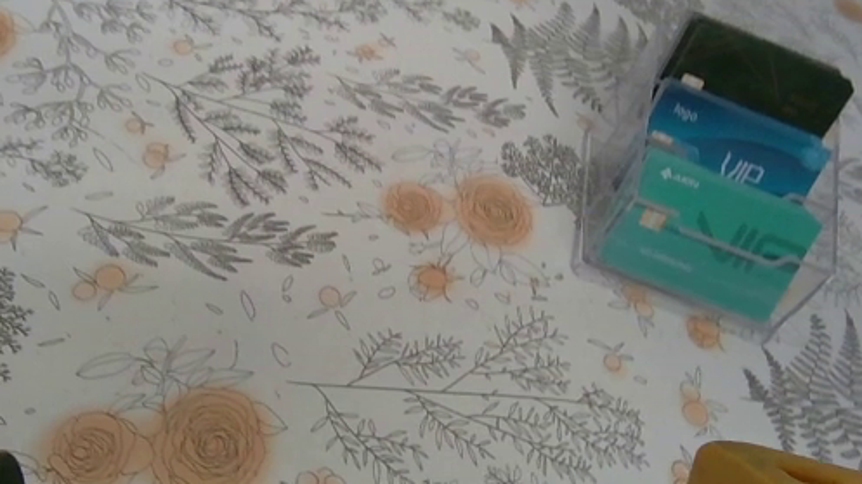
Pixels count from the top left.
For a two-finger grasp, how wide is the teal card at (715, 240) (inches)? A rough figure will do.
2

Tell me the actual length of the teal card at (715, 240). Give it in inches. A rough figure will do.
3

Would the black VIP credit card at (746, 70) go between two walls 0.71 in apart? Reply YES or NO.
NO

Work out how far the black VIP credit card at (746, 70) is from the camera's viewpoint. Give it in inches. A rough figure will do.
13

How long is the black VIP credit card at (746, 70) please (inches)? A rough figure will do.
3

